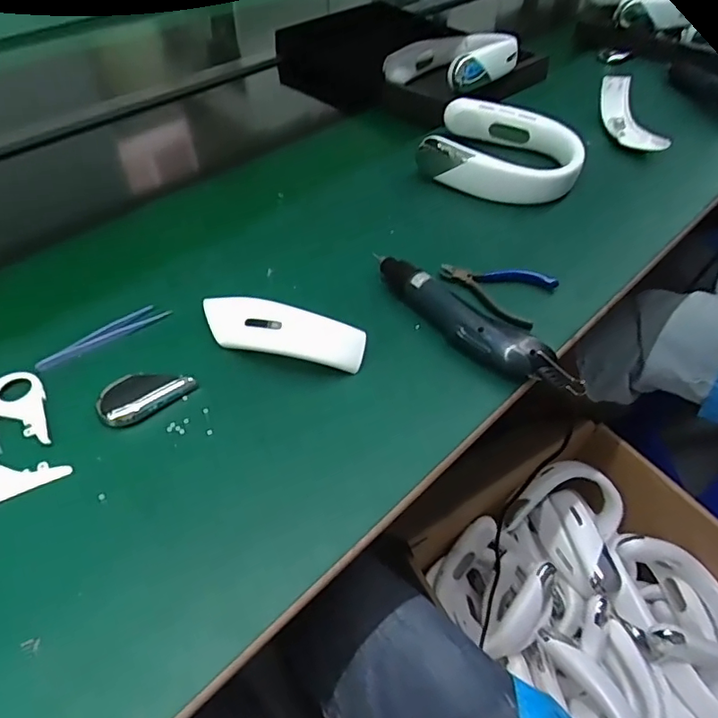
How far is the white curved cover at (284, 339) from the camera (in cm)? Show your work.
Opposite edges: (204, 316), (365, 348)
True size ~ 15.3 cm
Apparent size = sqrt((365 - 204)**2 + (348 - 316)**2) = 164 px
Focal length ~ 530 px
Depth = focal length * true size / apparent size = 530 * 15.3 / 164 = 49.4 cm
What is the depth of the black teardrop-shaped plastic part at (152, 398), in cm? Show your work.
Opposite edges: (105, 425), (190, 376)
True size ~ 8.8 cm
Apparent size = sqrt((190 - 105)**2 + (425 - 376)**2) = 98 px
Depth = focal length * true size / apparent size = 530 * 8.8 / 98 = 47.6 cm
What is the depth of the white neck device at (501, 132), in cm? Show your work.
Opposite edges: (423, 138), (572, 188)
True size ~ 21.7 cm
Apparent size = sqrt((572 - 423)**2 + (188 - 138)**2) = 157 px
Depth = focal length * true size / apparent size = 530 * 21.7 / 157 = 73.3 cm
